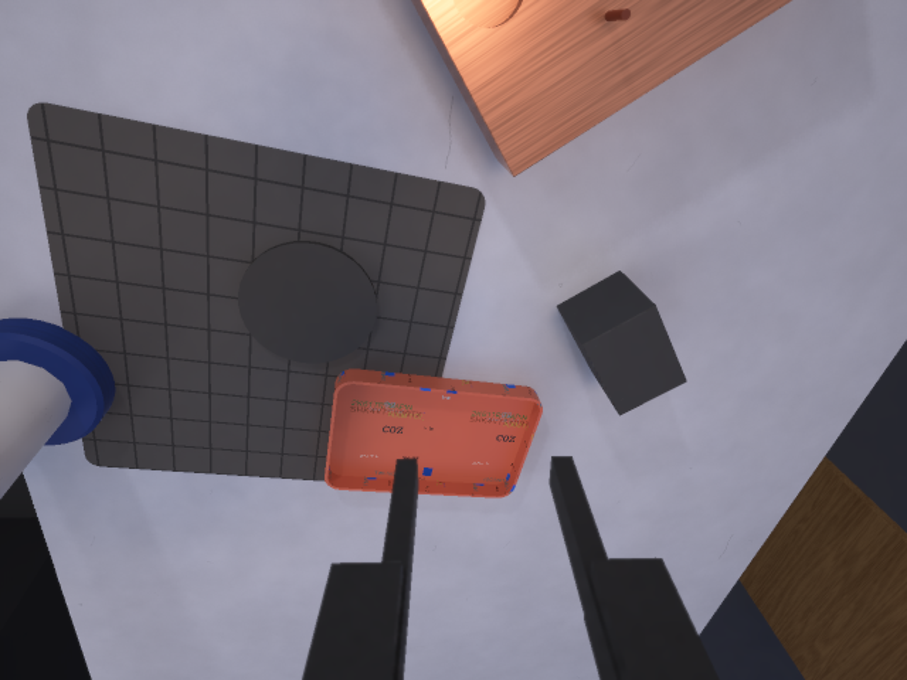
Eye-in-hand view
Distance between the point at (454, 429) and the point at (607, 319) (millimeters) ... 154
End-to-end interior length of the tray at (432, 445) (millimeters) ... 152
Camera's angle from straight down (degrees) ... 32
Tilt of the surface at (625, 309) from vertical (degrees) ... 0
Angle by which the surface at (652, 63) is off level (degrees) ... 0
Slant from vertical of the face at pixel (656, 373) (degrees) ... 90
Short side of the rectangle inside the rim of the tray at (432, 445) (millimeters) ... 102
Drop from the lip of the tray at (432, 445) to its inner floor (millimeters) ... 13
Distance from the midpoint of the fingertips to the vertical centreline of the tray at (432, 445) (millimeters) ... 151
